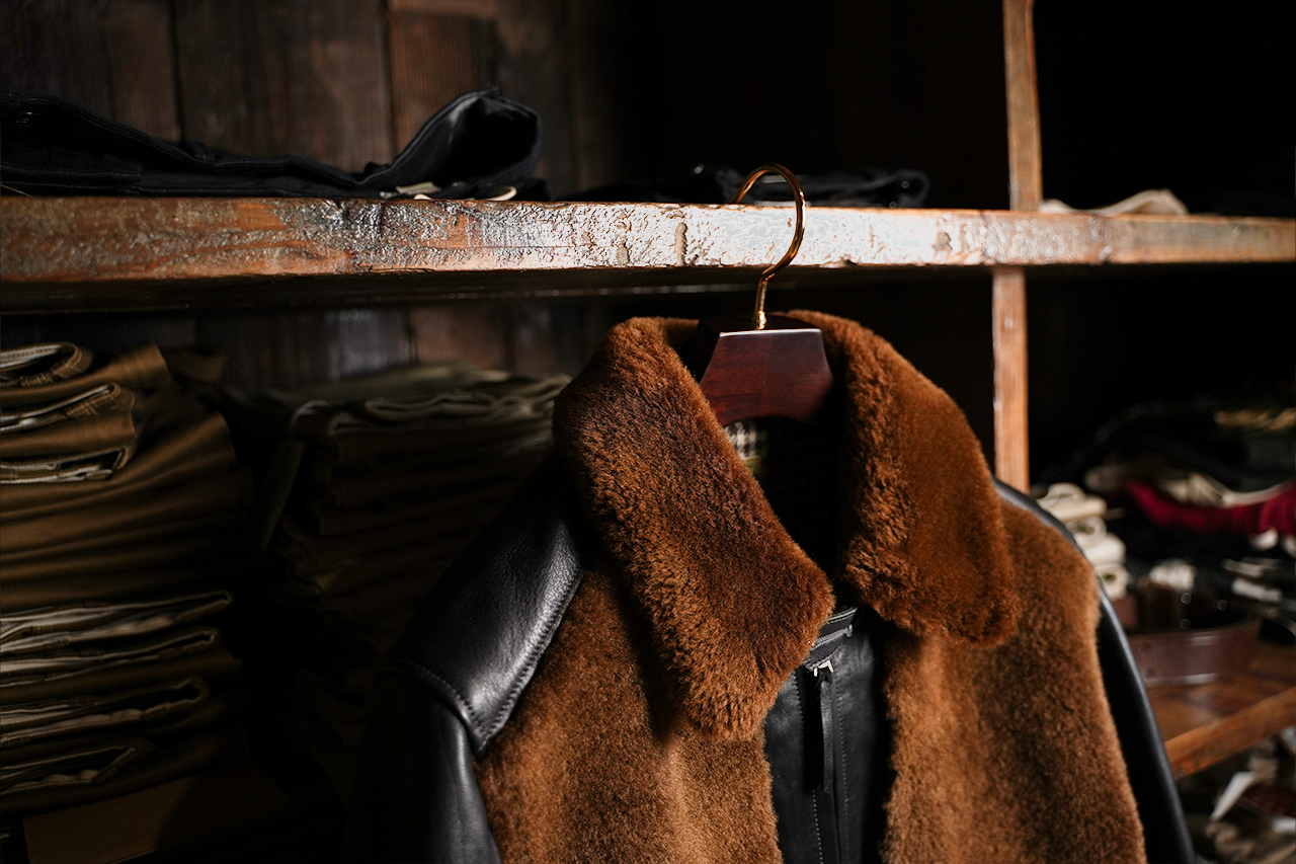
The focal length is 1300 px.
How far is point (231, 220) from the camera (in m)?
0.688
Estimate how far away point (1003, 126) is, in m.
1.062
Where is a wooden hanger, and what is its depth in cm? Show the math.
Location: (763, 346)
Edge pixels: (755, 416), (779, 165)
Apparent span = √((779 − 755)² + (416 − 165)²) = 252 px
Actual span ≈ 16.5 cm
Depth = focal length × actual span ÷ apparent span = 1300 × 16.5 ÷ 252 = 85.1 cm
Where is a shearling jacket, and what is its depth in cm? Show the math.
Location: (759, 650)
Edge pixels: (397, 650), (1129, 663)
Apparent span = √((1129 − 397)² + (663 − 650)²) = 732 px
Actual span ≈ 45.0 cm
Depth = focal length × actual span ÷ apparent span = 1300 × 45.0 ÷ 732 = 79.9 cm
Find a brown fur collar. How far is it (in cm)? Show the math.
Location: (737, 537)
Edge pixels: (559, 452), (1014, 572)
Apparent span = √((1014 − 559)² + (572 − 452)²) = 471 px
Actual span ≈ 28.6 cm
Depth = focal length × actual span ÷ apparent span = 1300 × 28.6 ÷ 471 = 78.9 cm
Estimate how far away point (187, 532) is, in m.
0.983
